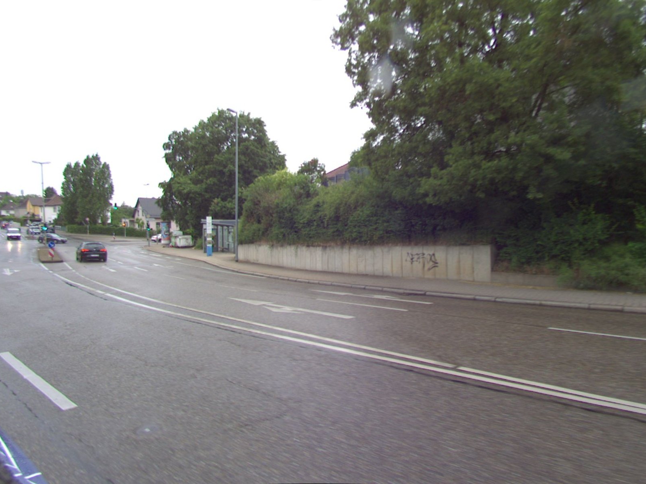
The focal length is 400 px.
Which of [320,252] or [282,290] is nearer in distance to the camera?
[282,290]

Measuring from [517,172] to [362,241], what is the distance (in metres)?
7.63

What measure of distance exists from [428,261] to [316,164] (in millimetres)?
12717

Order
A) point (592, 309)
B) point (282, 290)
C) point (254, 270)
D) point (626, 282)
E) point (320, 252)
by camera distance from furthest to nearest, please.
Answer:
point (254, 270), point (320, 252), point (282, 290), point (626, 282), point (592, 309)

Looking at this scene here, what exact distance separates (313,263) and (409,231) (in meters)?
6.17

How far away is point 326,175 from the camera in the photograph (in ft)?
86.5

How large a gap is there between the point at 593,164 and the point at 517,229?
3.13 metres

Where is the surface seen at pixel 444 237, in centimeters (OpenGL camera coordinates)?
(442, 15, -1472)

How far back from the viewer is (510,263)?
13.2 m

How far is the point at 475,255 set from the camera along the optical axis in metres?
13.7

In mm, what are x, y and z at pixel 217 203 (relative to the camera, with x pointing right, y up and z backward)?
(-12314, 4364, -46736)

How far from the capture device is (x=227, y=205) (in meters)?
47.5

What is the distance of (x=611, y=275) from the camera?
1088cm

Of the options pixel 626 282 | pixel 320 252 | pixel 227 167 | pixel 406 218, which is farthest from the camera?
pixel 227 167

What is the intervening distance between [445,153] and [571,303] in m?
5.99

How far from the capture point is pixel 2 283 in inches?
658

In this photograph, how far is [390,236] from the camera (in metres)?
16.6

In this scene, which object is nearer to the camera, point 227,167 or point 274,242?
point 274,242

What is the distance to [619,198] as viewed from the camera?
43.4 feet

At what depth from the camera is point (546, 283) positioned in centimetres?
1214

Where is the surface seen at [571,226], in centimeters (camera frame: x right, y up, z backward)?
(717, 43, -1167)

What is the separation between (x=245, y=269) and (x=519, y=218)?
1498cm

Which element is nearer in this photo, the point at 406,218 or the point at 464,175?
the point at 464,175
